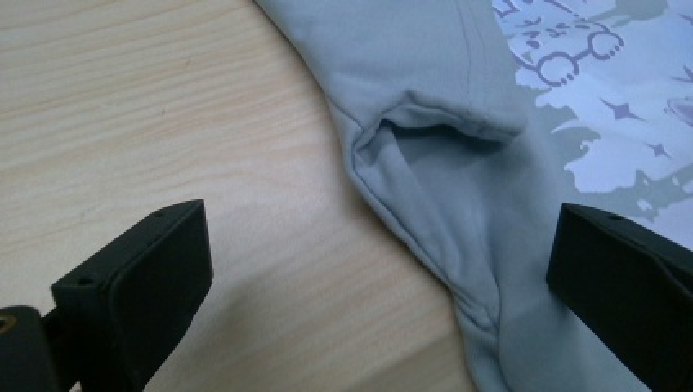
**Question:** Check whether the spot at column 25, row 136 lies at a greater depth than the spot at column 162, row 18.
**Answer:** no

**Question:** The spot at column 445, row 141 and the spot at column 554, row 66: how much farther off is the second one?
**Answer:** approx. 37 mm

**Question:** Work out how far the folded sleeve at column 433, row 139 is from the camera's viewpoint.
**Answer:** approx. 118 mm

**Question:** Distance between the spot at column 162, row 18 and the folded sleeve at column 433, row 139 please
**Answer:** approx. 136 mm

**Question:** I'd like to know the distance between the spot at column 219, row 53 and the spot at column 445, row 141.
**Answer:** approx. 103 mm

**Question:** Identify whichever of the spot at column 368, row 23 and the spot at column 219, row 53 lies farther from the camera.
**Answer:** the spot at column 219, row 53

